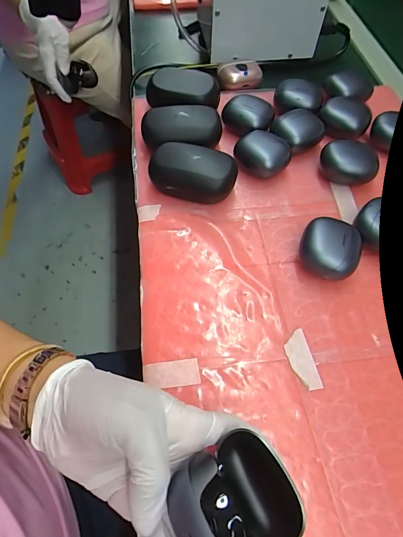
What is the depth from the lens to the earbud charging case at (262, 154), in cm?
35.6
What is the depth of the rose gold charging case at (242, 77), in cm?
44.5
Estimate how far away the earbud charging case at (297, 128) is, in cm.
38.2
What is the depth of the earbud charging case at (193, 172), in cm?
33.8
